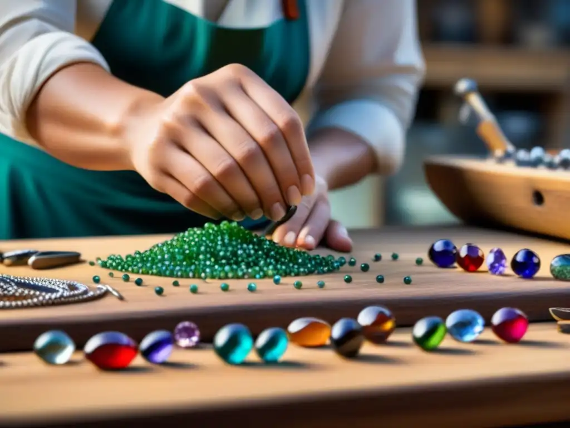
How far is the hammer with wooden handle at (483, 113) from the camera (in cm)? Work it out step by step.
Endpoints: (457, 80), (503, 156)
True size ≈ 11.8 cm
Size in the image = √((503 - 457)² + (156 - 80)²) = 89 px
Focal length ≈ 710 px
Distance from the camera = focal length × true size / size in the image = 710 × 11.8 / 89 = 94.1 cm
